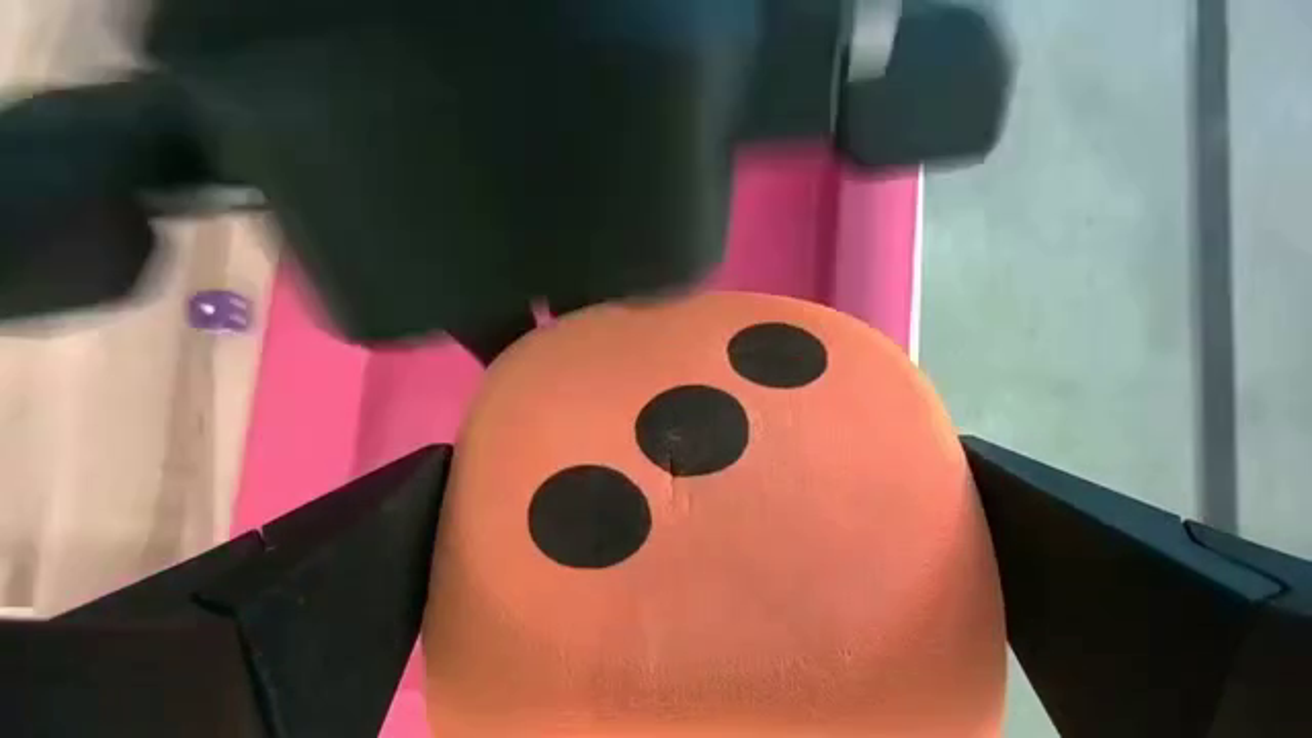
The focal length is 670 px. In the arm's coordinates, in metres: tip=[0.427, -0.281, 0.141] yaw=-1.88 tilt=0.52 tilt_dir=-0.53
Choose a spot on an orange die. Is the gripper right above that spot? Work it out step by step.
Orange die: pixel (706, 511)
Where the gripper would land: (718, 480)
Gap right in the picture ≈ -0.005 m
Gap up in the picture ≈ -0.004 m
Picture right, in the arm's axes = (cos(yaw), sin(yaw)) = (cos(-1.88), sin(-1.88)) = (-0.304, -0.953)
Picture up, in the arm's axes = (-sin(yaw), cos(yaw)) = (0.953, -0.304)
Move = gap right × picture right + gap up × picture up = -0.005 × (-0.304, -0.953) + (-0.004) × (0.953, -0.304) = (-0.002, 0.006) m
Goal = tip + move = (0.427, -0.281) + (-0.002, 0.006) = (0.425, -0.275) m
Distance to move = √((-0.002)² + 0.006²) = 0.006 m
Lined up (within 0.02 m)? 0.006 < 0.02, so yes
